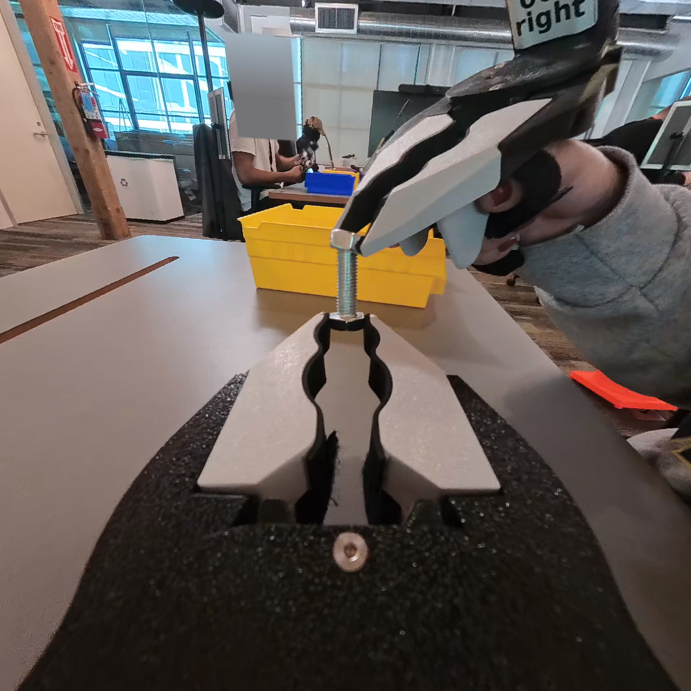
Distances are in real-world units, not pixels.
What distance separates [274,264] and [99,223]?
3662mm

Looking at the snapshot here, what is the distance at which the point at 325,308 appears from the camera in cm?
42.2

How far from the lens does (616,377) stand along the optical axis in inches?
10.59

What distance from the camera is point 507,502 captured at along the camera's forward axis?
60 millimetres

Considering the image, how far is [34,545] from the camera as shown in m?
0.152

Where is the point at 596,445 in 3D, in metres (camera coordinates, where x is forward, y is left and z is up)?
(0.234, -0.200, -0.079)

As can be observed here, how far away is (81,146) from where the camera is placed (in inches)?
104.40

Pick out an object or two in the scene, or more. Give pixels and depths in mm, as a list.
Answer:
- yellow bin (300, 261): 428 mm
- table (148, 356): 296 mm

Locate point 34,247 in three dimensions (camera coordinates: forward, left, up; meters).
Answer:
(2.700, 2.830, 0.896)

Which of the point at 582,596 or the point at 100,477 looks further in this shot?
the point at 100,477

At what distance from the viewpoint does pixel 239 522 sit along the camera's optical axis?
0.059 meters

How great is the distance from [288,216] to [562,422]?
0.532 metres

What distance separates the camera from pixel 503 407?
26.6cm

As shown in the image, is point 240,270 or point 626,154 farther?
point 240,270

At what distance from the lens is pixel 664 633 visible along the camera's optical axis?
0.448 ft

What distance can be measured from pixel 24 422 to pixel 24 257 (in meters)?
3.391

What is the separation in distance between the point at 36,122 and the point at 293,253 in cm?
523.0

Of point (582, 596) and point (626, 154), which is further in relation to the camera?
point (626, 154)
